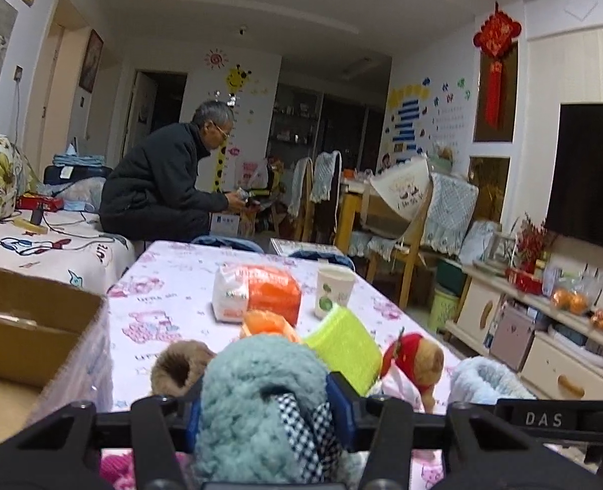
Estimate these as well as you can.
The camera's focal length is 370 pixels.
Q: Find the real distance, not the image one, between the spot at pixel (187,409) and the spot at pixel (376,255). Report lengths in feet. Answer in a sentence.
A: The 3D distance between the spot at pixel (187,409) and the spot at pixel (376,255) comes to 6.9 ft.
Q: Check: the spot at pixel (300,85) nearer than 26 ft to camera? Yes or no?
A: Yes
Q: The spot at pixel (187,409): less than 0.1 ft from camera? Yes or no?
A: No
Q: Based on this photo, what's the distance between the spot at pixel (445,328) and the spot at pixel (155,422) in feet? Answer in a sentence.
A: The spot at pixel (155,422) lies at a distance from the spot at pixel (445,328) of about 6.0 ft.
